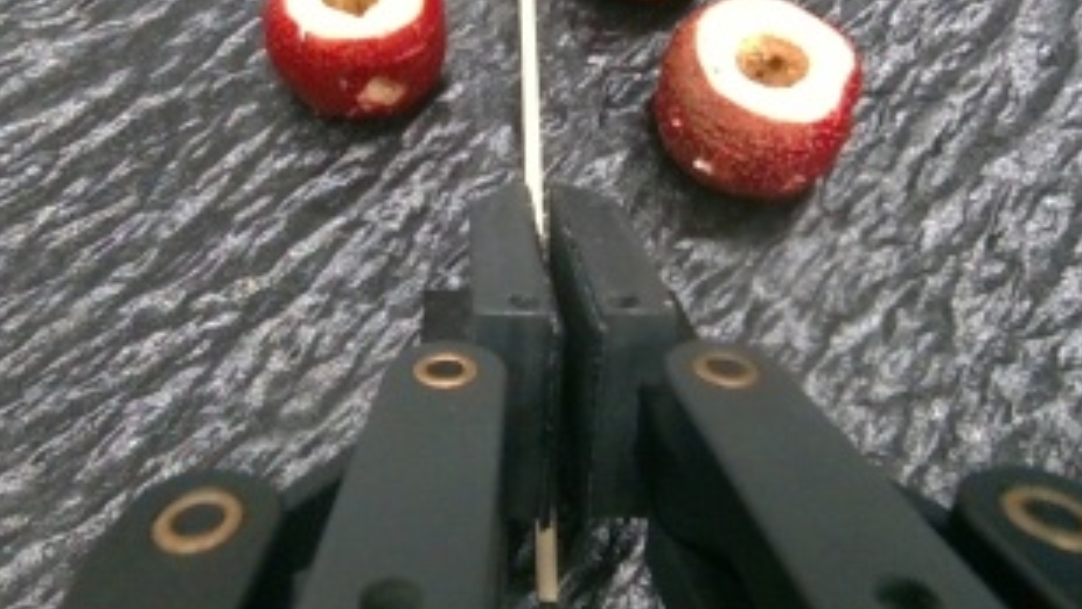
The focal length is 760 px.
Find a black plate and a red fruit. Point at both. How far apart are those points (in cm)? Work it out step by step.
Black plate: at (89, 264), depth ≈ 10.8 cm
Red fruit: at (355, 12), depth ≈ 11.6 cm
Offset in the image plane ≈ 5.3 cm
Depth offset = 11.6 - 10.8 = 0.8 cm
Straight-line distance = sqrt(offset in the image plane^2 + depth offset^2) = sqrt(5.3^2 + 0.8^2) = 5.4 cm
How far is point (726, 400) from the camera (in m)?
0.065
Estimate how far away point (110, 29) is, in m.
0.128
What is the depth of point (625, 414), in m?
0.076
